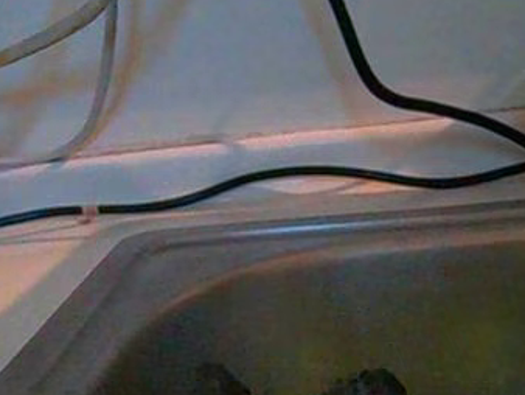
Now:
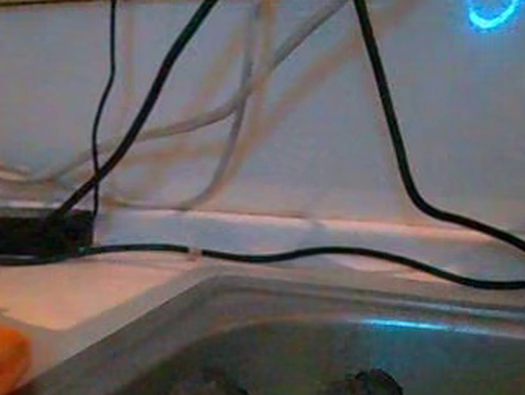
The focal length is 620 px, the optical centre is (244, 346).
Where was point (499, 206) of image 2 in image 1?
[457, 83]
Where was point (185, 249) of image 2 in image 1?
[77, 210]
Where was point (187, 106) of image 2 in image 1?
[40, 14]
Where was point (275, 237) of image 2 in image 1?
[188, 172]
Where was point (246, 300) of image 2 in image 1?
[182, 261]
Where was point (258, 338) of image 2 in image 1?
[215, 307]
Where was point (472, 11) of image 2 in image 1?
out of view
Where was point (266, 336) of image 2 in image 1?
[224, 302]
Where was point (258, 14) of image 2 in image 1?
out of view
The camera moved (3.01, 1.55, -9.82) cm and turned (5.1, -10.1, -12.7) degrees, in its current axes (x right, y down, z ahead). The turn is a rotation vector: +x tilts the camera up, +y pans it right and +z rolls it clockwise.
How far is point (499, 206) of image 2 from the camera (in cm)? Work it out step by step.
In image 1: (457, 83)
Lens distortion: small
Corrected for the turn = (457, 83) rotated by (-5.1, 10.1, 12.7) degrees = (630, 194)
Shift in x = 630 − 499 = 131 px
Pixels from centre = 630 − 244 = 386 px
Depth = (focal length × move right − pixels from centre × move ahead) ÷ shift = (620 × 3.01 − 386 × (-9.82)) ÷ 131 = (1866.2 − (-3790.52)) ÷ 131 = 5656.72 ÷ 131 = 43.2 cm
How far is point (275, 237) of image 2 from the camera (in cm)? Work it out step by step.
In image 1: (188, 172)
Lens distortion: small
Corrected for the turn = (188, 172) rotated by (-5.1, 10.1, 12.7) degrees = (330, 233)
Shift in x = 330 − 275 = 55 px
Pixels from centre = 330 − 244 = 86 px
Depth = (focal length × move right − pixels from centre × move ahead) ÷ shift = (620 × 3.01 − 86 × (-9.82)) ÷ 55 = (1866.2 − (-844.52)) ÷ 55 = 2710.72 ÷ 55 = 49.3 cm
